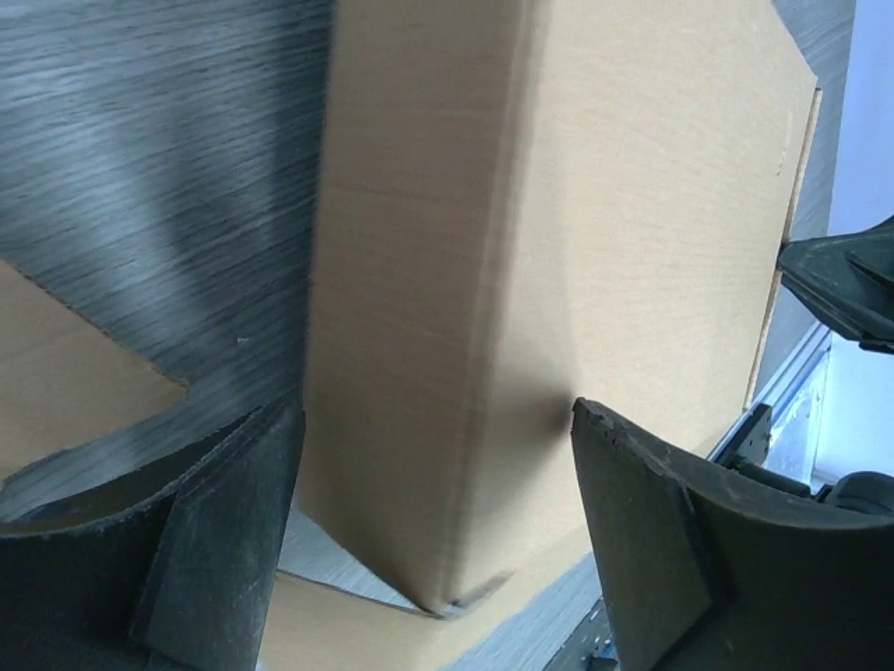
* **range to the cardboard near (560, 178) from gripper tips:** 2.6 in
